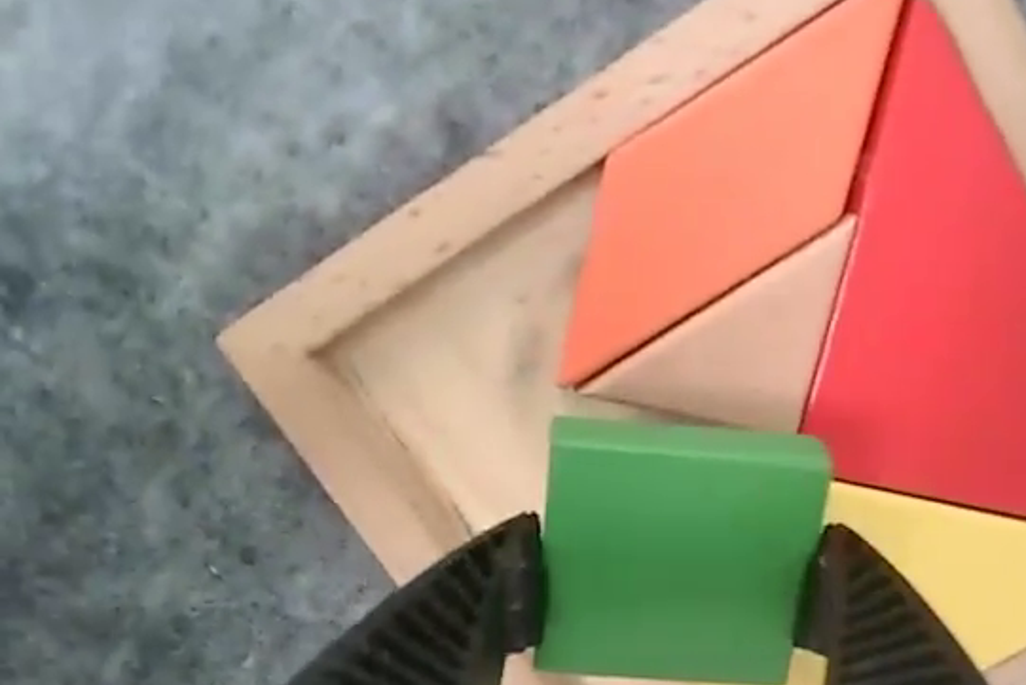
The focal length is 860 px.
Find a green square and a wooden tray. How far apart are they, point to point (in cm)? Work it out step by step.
Green square: pixel (683, 528), depth ≈ 11.7 cm
Wooden tray: pixel (458, 192), depth ≈ 12.4 cm
Offset in the image plane ≈ 5.7 cm
Depth offset = 12.4 − 11.7 = 0.7 cm
Total distance = √(offset in the image plane² + depth offset²) = √(5.7² + 0.7²) = 5.7 cm
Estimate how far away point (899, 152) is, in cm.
12.4
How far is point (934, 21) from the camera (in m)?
0.120
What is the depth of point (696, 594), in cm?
11.9
